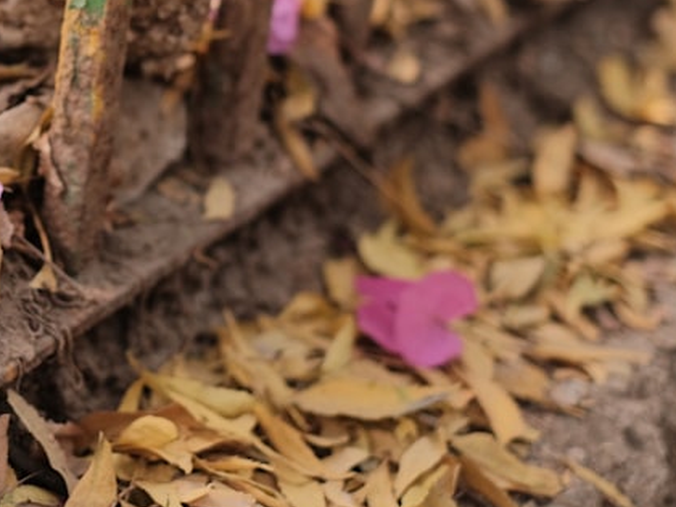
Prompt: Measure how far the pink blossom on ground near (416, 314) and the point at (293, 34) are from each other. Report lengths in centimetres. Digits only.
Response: 13.7

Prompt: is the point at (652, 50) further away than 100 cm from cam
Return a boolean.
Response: true

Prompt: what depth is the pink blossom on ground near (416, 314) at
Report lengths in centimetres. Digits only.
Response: 104.4

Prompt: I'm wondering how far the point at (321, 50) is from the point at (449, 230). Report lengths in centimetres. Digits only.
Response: 11.8

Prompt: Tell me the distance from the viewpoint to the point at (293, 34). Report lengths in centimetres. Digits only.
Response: 107.7

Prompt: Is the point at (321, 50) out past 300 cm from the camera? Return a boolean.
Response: false

